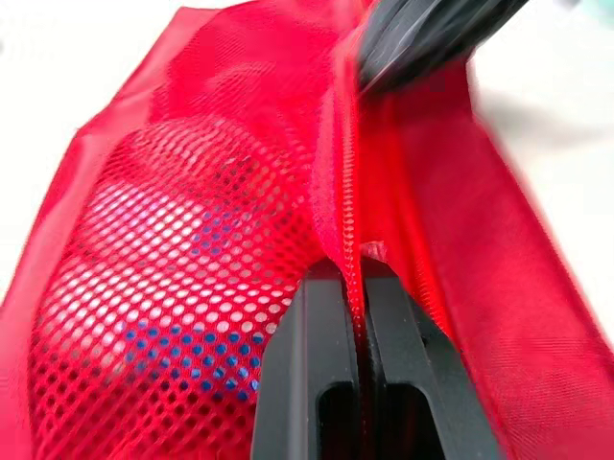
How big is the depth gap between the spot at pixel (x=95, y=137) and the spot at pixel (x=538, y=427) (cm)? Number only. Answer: 6.3
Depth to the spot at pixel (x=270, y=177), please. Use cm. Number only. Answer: 11.5
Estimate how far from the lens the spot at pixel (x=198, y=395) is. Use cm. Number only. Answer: 8.3
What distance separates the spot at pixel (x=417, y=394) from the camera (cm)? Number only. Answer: 5.6
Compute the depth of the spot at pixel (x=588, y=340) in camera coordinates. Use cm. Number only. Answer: 9.5
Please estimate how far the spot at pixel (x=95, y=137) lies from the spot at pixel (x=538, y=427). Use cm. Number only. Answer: 17.4
